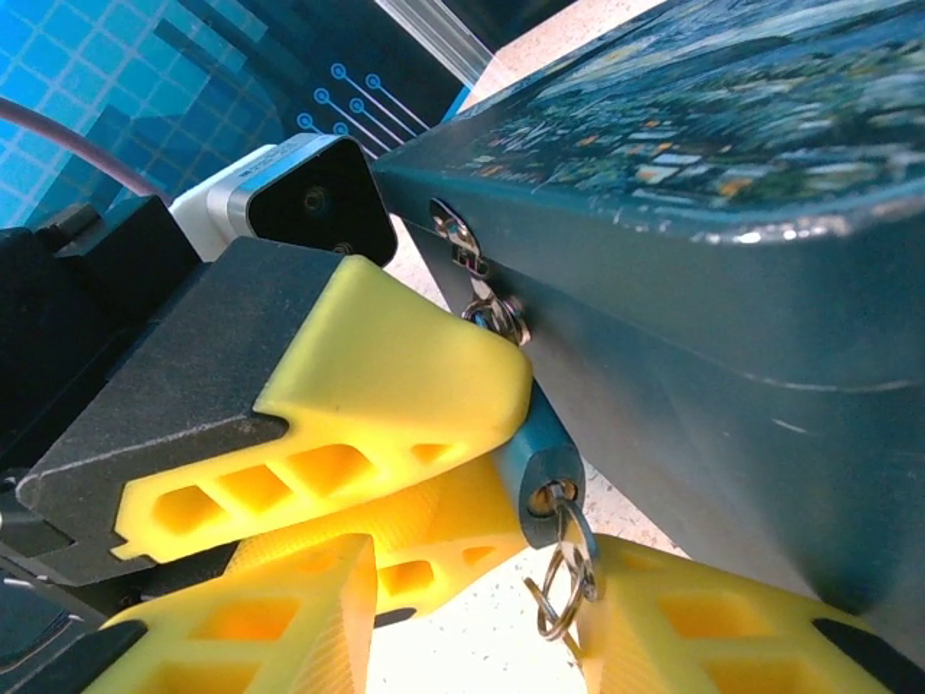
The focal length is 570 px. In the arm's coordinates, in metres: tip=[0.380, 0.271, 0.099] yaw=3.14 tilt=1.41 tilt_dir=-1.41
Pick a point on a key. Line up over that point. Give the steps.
Key: at (548, 500)
Going straight down, the gripper lands at: (473, 562)
Error right in the image: about 0.018 m
Error up in the image: about 0.003 m
Image right, in the arm's axes = (cos(yaw), sin(yaw)) = (cos(3.14), sin(3.14)) = (-1.000, 0.002)
Image up, in the arm's axes = (-sin(yaw), cos(yaw)) = (-0.002, -1.000)
Move = error right * image right + error up * image up = 0.018 * (-1.000, 0.002) + 0.003 * (-0.002, -1.000) = (-0.018, -0.003) m
Target = tip + move = (0.380, 0.271) + (-0.018, -0.003) = (0.362, 0.268) m
Distance to move = sqrt((-0.018)^2 + (-0.003)^2) = 0.018 m
Lined up before moving (within 0.02 m)? 0.018 < 0.02, so yes
